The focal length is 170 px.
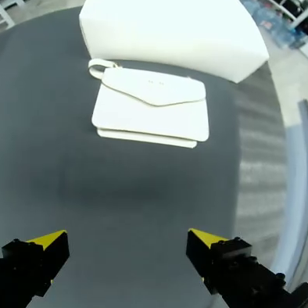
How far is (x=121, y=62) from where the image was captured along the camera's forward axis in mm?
338

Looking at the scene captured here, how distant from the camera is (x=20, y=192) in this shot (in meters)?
0.27

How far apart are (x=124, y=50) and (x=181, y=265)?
482 millimetres

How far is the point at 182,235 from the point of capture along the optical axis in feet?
1.02

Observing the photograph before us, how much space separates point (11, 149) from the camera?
0.902ft

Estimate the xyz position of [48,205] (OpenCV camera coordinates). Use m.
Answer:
(-0.214, 0.103, 0.276)

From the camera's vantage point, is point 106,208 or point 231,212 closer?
point 106,208

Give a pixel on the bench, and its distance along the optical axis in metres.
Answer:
(102, 199), 0.296 metres

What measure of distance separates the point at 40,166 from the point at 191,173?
31.4 cm

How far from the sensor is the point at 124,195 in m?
0.30

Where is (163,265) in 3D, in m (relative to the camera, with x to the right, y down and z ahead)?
(0.030, 0.234, 0.296)

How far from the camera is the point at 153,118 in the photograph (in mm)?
268

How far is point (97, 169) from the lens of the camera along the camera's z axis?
0.30 metres

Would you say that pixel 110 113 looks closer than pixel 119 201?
Yes

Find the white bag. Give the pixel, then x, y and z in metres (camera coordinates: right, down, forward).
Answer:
[151,105], at (-0.003, -0.081, 0.270)

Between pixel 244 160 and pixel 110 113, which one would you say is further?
pixel 244 160

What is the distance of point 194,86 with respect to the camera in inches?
11.53

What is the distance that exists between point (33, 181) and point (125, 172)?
19.9cm

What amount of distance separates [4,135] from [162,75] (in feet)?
1.26
